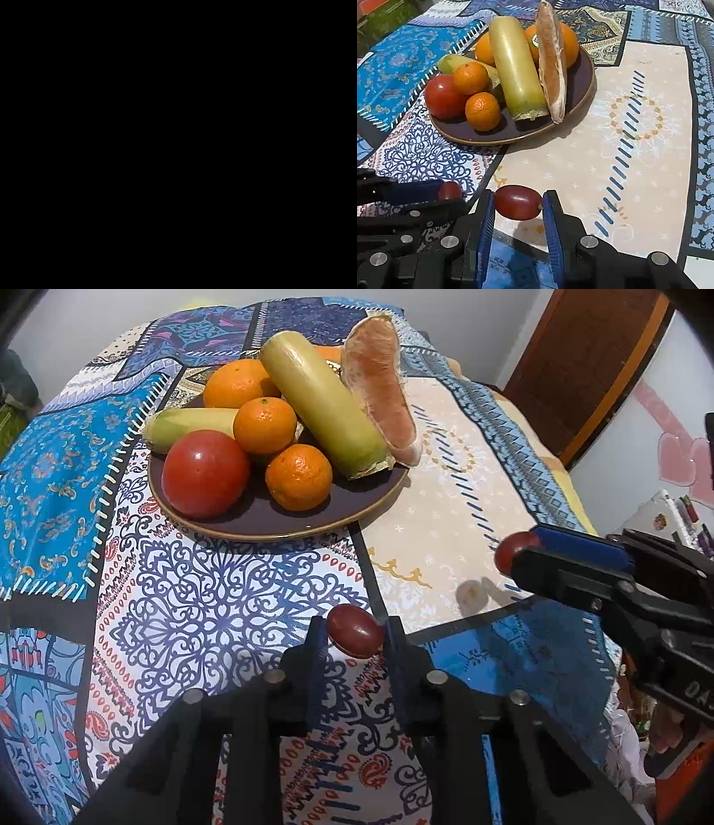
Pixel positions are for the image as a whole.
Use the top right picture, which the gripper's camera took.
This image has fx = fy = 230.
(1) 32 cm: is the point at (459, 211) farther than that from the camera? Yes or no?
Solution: No.
